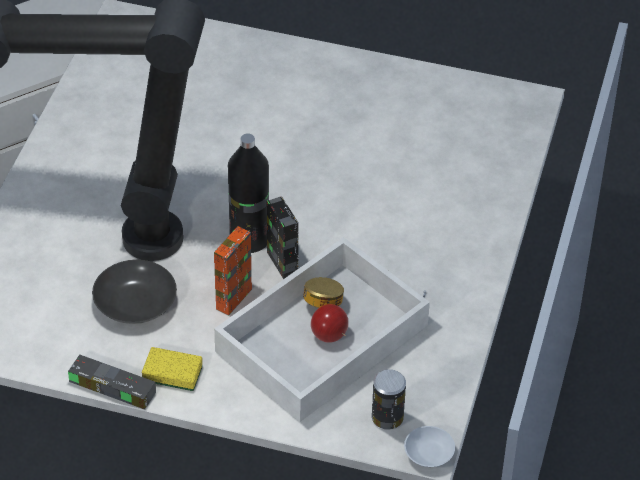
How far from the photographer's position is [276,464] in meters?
5.007

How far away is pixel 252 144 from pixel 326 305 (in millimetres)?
374

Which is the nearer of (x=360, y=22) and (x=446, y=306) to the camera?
(x=446, y=306)

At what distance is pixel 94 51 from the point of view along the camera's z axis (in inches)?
155.90

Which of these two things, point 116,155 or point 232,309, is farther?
point 116,155

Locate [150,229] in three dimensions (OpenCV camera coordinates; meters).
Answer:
(-0.371, -0.023, 4.315)

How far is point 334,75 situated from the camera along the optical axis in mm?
4773

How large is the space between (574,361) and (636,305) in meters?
0.273

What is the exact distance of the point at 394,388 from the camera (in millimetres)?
3961

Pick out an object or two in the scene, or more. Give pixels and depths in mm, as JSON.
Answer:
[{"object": "box", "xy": [233, 270], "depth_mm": 4168}, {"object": "can", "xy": [323, 292], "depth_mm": 4200}]

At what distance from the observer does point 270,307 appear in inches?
166.12

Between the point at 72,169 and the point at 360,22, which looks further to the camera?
the point at 360,22

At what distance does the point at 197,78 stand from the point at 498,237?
86.5 cm

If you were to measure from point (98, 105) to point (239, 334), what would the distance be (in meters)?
0.806

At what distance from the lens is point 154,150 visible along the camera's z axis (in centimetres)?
413.3

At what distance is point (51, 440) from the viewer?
16.564 ft

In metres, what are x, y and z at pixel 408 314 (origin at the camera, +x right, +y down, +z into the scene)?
(0.186, 0.157, 4.157)

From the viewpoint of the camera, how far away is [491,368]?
5.230 metres
